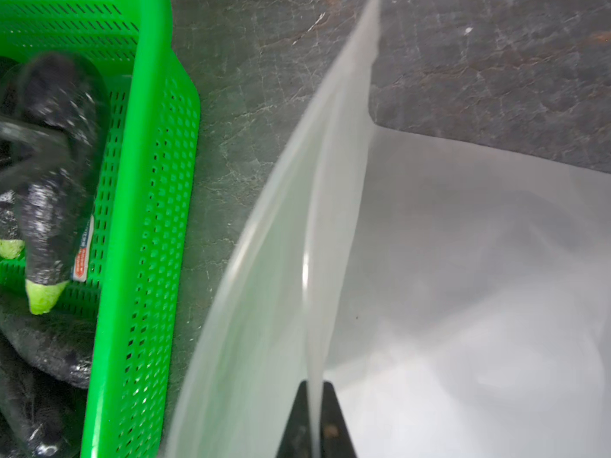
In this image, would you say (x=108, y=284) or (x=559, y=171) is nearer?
(x=108, y=284)

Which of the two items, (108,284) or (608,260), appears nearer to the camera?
(108,284)

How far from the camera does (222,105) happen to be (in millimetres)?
241

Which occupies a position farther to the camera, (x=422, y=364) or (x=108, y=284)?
(x=422, y=364)

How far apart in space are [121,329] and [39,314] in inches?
6.16

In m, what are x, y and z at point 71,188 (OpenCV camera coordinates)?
(-0.144, -0.023, 0.187)

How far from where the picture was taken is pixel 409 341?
19.8 centimetres

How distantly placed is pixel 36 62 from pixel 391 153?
0.733 ft

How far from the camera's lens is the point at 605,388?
0.170m

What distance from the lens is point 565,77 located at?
18.7cm

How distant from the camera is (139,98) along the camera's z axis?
140 millimetres

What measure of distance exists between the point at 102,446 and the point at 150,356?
61mm

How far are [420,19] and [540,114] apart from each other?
0.105 meters

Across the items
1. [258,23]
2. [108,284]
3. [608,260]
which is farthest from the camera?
[258,23]

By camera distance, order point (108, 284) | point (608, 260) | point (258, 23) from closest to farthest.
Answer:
point (108, 284) < point (608, 260) < point (258, 23)

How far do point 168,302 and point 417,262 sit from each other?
0.600 ft

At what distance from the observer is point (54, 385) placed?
0.747 ft

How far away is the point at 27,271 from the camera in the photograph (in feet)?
0.703

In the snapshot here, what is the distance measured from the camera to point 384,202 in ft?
0.684

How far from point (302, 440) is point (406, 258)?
15.4 cm

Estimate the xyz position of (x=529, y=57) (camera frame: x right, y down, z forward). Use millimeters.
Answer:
(155, -111, 192)

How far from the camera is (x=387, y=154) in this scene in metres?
0.210

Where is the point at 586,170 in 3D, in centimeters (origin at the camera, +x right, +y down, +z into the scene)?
(18.6, -3.6, 18.2)
